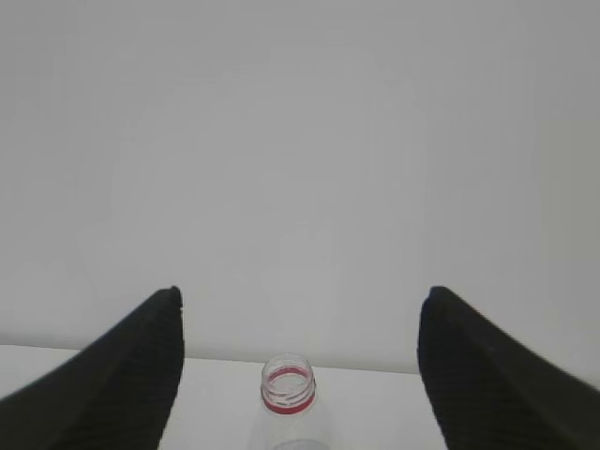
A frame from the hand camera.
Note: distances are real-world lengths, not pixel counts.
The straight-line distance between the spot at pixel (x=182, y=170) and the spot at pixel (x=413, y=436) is 35 centimetres.
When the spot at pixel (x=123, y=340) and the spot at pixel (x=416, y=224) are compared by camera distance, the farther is the spot at pixel (x=416, y=224).
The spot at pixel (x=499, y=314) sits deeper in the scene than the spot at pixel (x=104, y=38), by 8 centimetres.
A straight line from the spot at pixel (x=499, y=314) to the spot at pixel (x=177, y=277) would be 36 centimetres long.
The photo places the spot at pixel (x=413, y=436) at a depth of 46 centimetres.
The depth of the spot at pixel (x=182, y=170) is 47 centimetres.
